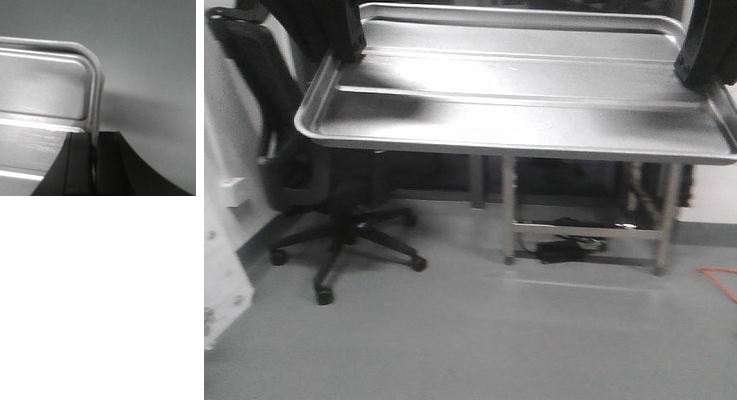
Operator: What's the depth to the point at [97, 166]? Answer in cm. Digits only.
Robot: 8.7
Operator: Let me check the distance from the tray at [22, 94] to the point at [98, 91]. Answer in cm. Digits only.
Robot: 5.3
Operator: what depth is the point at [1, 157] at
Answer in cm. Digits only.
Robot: 14.6
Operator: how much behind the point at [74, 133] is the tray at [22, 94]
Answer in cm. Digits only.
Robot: 2.5
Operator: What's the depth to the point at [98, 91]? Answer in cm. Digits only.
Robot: 12.2
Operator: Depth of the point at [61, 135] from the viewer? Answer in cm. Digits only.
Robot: 13.6
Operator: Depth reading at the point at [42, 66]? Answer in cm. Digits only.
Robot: 12.9
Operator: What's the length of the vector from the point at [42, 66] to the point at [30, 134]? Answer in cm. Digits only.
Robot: 4.9
